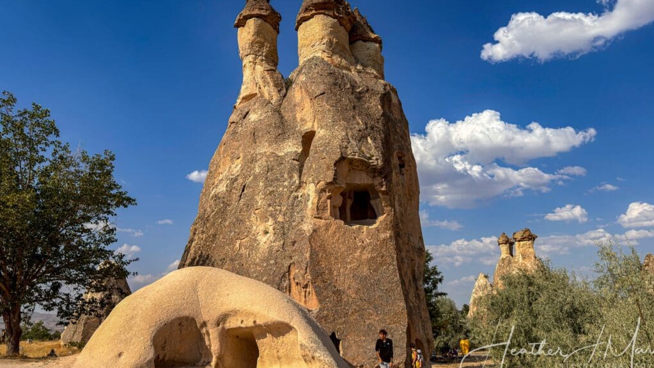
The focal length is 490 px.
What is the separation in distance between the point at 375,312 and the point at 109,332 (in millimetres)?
7576

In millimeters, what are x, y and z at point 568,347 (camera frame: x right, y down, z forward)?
(7016, 4761, 14267)

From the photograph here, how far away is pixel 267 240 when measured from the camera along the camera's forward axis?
16.6m

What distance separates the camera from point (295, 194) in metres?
16.9

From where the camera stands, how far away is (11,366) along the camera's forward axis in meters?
11.9

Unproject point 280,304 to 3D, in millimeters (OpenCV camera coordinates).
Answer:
(-1052, 2750, 11302)

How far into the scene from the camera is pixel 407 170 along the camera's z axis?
19334 mm

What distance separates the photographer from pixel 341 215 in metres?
17.4

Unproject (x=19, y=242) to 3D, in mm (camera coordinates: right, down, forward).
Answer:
(-9956, 1881, 16081)

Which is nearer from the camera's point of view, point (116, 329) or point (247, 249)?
point (116, 329)

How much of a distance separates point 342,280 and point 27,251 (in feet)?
33.7

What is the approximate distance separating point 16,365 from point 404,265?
11.4m

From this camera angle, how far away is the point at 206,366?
442 inches

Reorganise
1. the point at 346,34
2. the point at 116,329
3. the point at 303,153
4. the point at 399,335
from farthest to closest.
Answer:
1. the point at 346,34
2. the point at 303,153
3. the point at 399,335
4. the point at 116,329

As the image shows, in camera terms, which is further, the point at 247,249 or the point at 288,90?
the point at 288,90

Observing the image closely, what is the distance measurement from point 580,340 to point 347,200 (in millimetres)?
8390

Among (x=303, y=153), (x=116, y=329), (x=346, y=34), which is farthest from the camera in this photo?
(x=346, y=34)

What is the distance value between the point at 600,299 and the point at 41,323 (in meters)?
30.4

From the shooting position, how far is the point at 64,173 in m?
17.6

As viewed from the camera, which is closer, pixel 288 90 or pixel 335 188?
pixel 335 188

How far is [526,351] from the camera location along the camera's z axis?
15078mm

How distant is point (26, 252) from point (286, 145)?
923cm

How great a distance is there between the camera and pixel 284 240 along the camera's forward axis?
16263 millimetres
